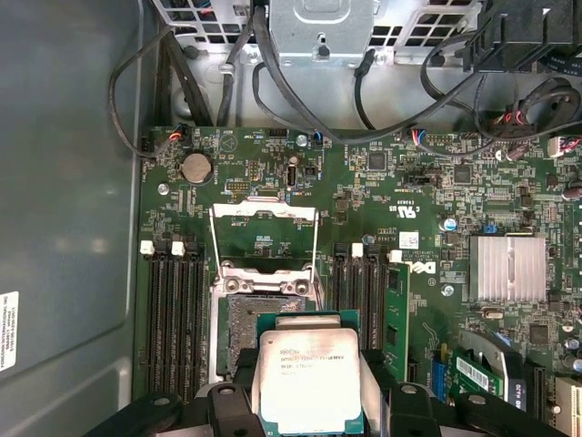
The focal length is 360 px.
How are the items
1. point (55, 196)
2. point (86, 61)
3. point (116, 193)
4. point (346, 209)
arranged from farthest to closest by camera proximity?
point (346, 209), point (116, 193), point (86, 61), point (55, 196)

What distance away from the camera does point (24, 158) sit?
0.479 ft

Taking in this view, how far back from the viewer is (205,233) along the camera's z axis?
247mm

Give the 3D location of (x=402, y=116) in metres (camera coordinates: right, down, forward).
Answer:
(0.082, -0.076, 0.259)

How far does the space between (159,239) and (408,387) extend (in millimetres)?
188

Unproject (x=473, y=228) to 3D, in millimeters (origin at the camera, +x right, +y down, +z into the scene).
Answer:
(124, 4, 242)

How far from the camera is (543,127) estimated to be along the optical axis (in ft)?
0.815

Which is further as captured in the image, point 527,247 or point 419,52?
point 419,52

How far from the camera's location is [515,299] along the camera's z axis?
22.8cm

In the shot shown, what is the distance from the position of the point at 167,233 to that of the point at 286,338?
131 mm

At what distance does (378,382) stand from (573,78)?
0.254 m

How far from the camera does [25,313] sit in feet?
0.493

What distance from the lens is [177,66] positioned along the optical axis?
0.258 metres

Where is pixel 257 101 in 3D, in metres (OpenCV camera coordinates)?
(-0.017, -0.067, 0.198)

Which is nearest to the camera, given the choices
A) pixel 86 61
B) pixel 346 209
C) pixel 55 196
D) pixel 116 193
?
pixel 55 196

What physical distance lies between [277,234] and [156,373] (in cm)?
12.5

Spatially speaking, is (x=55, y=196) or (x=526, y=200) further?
(x=526, y=200)

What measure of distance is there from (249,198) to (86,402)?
152 millimetres

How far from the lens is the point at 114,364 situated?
22.5 centimetres

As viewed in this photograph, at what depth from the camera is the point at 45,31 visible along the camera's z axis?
15.6cm

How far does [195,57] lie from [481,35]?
19.1 cm

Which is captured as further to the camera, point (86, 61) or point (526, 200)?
point (526, 200)

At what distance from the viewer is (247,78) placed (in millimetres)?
266
